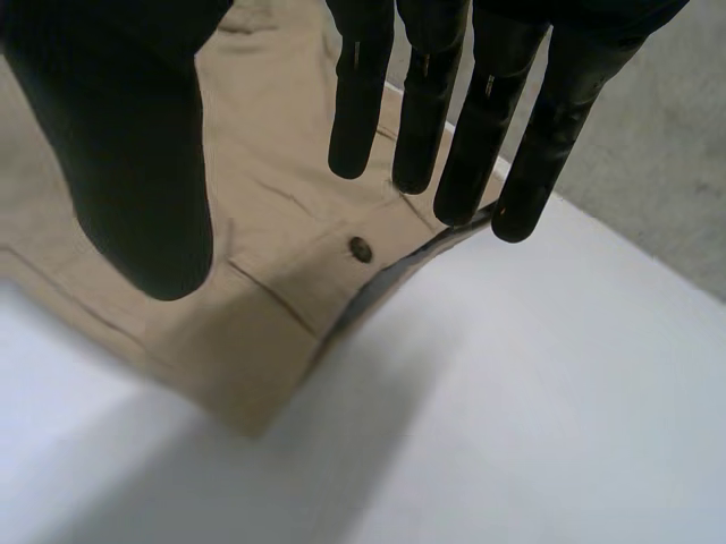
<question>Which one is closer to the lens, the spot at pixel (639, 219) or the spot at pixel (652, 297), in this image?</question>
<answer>spot at pixel (652, 297)</answer>
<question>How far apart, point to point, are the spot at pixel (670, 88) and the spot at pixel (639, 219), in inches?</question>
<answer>6.7</answer>
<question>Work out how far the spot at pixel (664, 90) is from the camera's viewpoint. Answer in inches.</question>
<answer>22.1</answer>
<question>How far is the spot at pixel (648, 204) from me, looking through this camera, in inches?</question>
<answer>24.1</answer>
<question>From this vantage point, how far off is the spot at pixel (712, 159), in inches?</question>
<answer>22.1</answer>
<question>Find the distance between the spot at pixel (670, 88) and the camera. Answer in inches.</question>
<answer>22.0</answer>
